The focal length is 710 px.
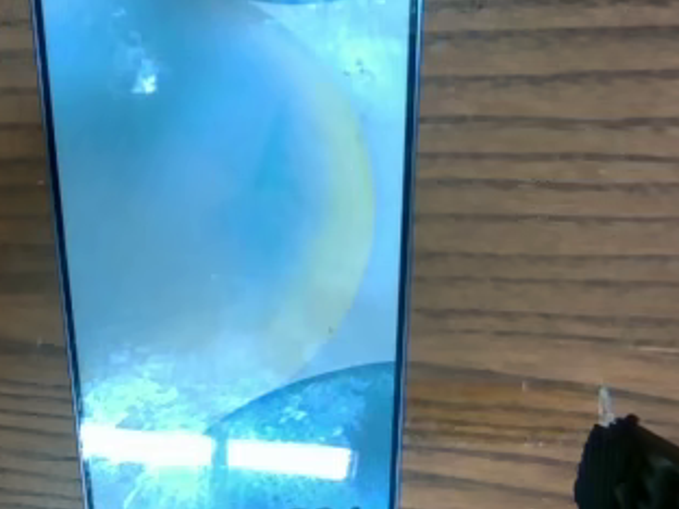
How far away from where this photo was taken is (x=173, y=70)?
0.440 feet

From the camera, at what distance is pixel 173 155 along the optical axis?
0.140 metres

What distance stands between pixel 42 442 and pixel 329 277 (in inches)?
3.25

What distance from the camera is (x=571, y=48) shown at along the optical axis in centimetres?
15.6

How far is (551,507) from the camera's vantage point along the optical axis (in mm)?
196

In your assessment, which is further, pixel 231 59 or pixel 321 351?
pixel 321 351

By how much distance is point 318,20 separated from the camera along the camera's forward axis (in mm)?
136

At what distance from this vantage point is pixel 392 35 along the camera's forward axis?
139mm

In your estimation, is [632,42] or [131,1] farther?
[632,42]

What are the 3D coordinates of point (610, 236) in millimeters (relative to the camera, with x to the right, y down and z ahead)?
(60, -5, 172)

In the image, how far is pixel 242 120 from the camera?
140mm

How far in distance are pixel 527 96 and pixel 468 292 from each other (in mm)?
46

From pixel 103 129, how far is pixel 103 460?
79 millimetres

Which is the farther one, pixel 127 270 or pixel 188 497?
pixel 188 497

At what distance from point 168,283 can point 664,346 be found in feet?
0.389

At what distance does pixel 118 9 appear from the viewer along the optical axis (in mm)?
128

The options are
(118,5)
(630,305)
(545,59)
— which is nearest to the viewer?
(118,5)

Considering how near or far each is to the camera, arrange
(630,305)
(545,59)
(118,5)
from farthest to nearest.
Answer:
(630,305) → (545,59) → (118,5)

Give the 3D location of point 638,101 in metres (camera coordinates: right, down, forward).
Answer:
(0.063, -0.033, 0.162)

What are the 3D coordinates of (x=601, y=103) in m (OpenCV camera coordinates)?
(0.055, -0.033, 0.161)

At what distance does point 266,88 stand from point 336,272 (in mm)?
42

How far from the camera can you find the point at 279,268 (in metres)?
0.152
